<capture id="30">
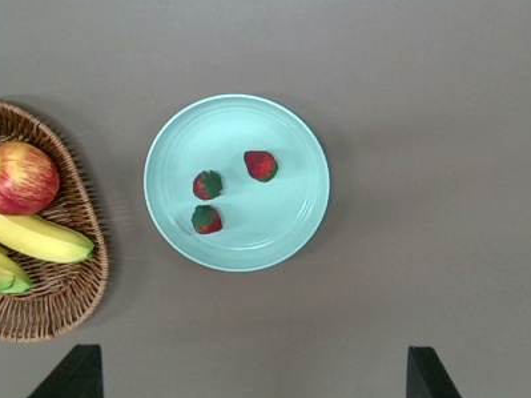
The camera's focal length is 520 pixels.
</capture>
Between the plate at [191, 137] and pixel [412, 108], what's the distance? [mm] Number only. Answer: 239
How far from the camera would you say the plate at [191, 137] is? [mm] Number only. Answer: 556
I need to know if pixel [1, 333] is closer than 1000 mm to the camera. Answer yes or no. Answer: yes
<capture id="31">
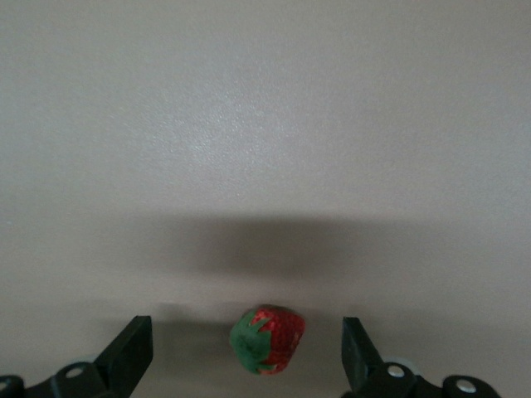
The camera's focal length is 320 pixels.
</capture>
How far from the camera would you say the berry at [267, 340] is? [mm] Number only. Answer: 145
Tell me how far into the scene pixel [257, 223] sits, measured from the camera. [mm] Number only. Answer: 162
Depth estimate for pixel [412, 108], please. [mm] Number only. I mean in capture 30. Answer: 547
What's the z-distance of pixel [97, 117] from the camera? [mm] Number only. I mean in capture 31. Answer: 157
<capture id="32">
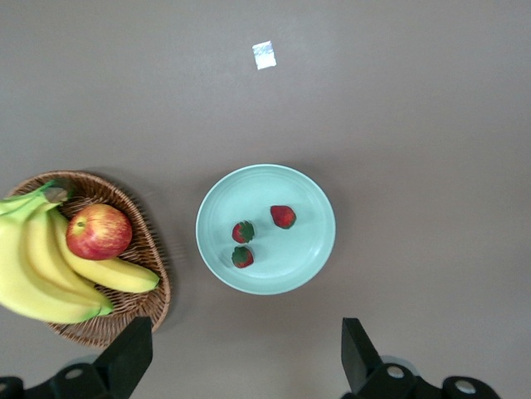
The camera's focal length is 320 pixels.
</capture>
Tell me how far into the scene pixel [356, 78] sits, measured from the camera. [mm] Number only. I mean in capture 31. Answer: 158
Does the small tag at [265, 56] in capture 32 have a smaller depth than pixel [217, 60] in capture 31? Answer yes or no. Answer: no
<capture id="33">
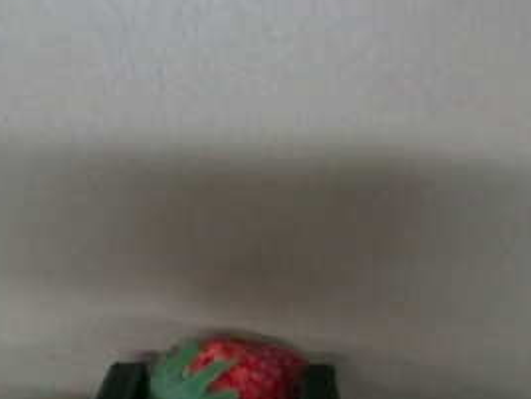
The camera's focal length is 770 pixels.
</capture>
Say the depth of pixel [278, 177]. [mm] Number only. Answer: 159
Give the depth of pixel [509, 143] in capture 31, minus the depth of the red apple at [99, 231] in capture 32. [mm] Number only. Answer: -238
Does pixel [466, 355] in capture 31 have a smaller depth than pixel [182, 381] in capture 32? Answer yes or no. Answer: yes
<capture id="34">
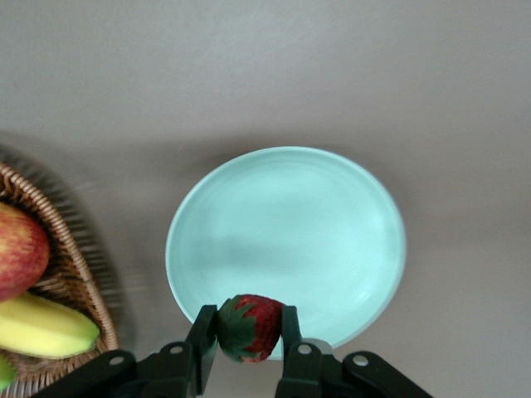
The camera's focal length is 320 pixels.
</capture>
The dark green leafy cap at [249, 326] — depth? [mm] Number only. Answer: 138
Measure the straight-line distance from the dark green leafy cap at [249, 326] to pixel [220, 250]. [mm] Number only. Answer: 147
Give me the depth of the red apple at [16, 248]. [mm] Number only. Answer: 217
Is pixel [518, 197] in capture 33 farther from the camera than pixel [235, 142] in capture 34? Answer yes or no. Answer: no
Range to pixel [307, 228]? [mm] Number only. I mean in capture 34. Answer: 280
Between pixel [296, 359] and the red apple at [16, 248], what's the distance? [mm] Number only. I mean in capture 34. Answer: 210
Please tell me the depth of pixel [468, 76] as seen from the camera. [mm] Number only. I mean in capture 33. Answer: 156
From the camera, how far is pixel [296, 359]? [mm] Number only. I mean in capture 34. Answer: 111
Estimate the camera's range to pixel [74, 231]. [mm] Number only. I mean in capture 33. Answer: 160
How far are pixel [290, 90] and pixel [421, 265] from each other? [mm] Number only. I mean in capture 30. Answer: 255
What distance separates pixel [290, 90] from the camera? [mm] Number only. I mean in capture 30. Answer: 544
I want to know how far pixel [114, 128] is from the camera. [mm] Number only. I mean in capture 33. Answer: 156
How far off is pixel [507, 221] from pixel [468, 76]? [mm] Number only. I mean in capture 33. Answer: 31
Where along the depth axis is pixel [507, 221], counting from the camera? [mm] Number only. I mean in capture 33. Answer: 161
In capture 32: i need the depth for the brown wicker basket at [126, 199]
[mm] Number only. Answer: 425
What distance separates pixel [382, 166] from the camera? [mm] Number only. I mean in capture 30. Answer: 567
